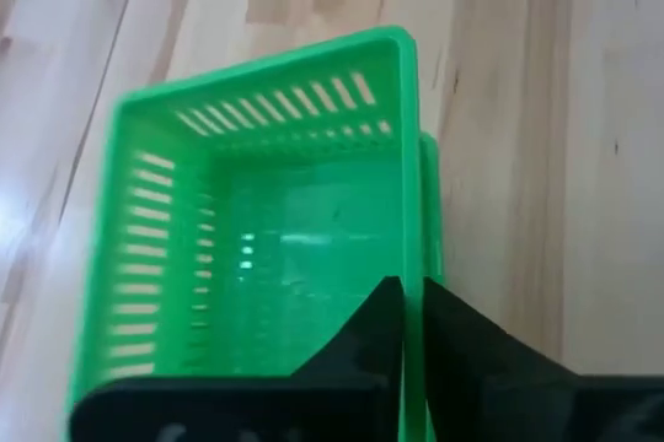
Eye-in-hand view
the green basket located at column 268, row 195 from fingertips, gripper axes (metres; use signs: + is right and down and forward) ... (-0.055, -0.009, 0.067)
